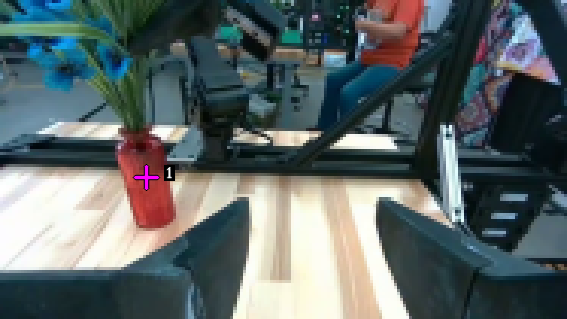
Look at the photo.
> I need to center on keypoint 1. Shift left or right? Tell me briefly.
Hmm, left.
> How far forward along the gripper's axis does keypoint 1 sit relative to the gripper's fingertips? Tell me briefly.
Keypoint 1: 219 millimeters.
